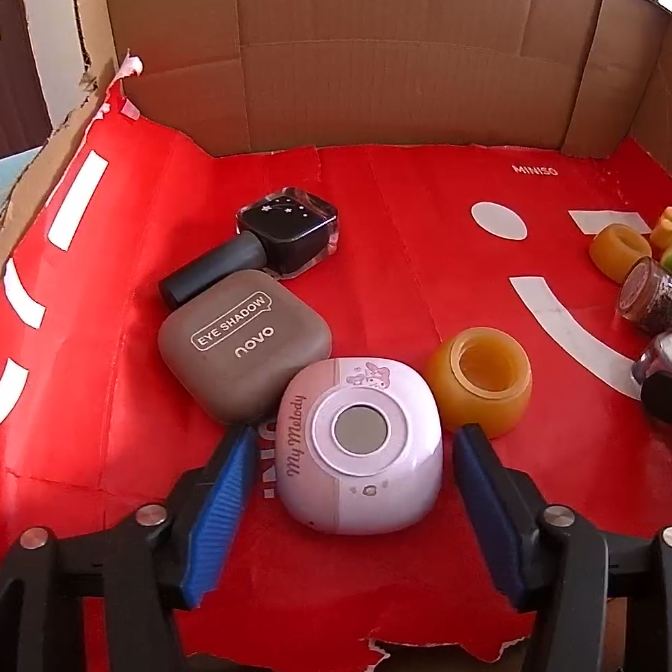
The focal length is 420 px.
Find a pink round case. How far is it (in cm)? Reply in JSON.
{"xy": [357, 424], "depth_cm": 10.8}
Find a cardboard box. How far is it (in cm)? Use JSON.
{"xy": [274, 37], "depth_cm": 18.1}
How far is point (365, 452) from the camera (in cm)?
10.3
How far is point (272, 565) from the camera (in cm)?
10.4
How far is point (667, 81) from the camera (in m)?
0.198
